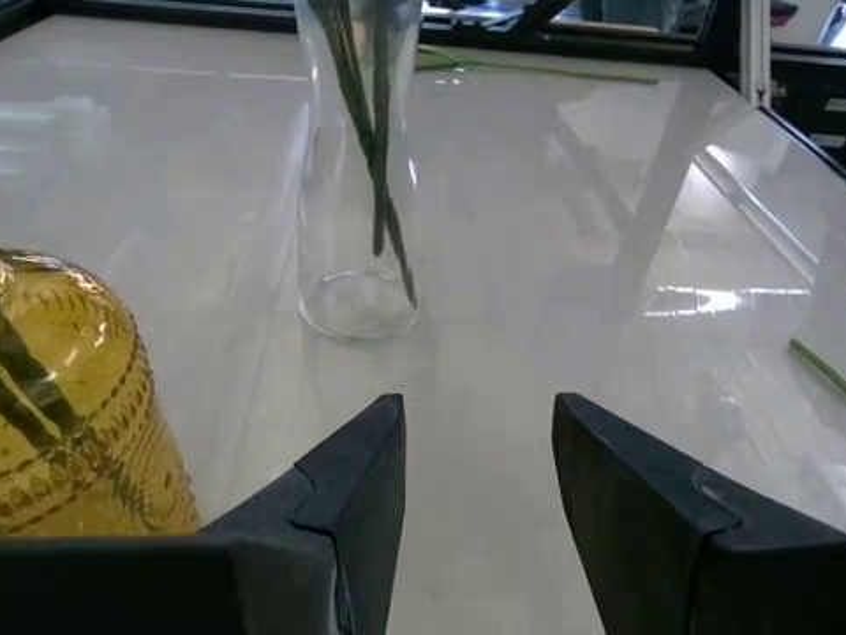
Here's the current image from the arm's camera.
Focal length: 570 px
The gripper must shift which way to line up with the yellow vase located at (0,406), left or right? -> Left
